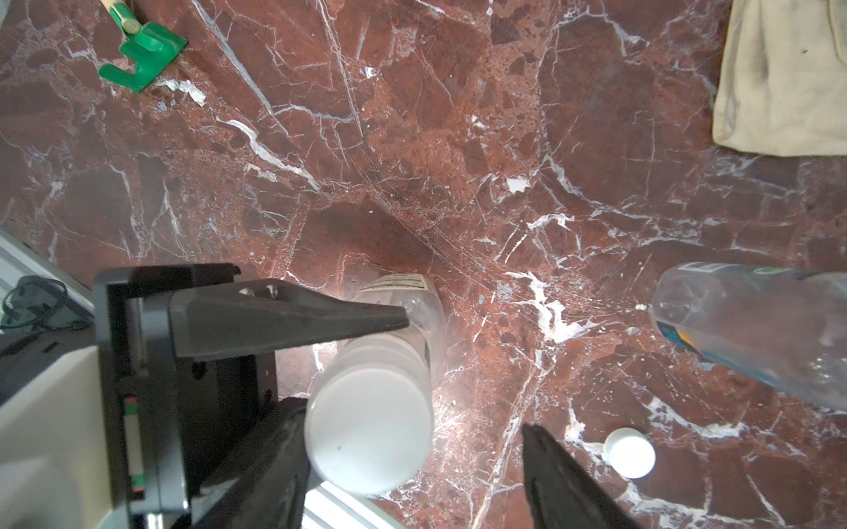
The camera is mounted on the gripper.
Q: Is the labelled bottle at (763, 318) a place that the white bottle cap at (627, 448) reaches by moving closer to the camera or farther from the camera?
[A] farther
[B] closer
A: B
Q: From the camera's view, does the labelled bottle sit left or right of the gripper?
[A] left
[B] right
A: B
Q: Image-frame direction for moving the white bottle cap at (627, 448) into line with the gripper: left or right?
[A] right
[B] left
A: B
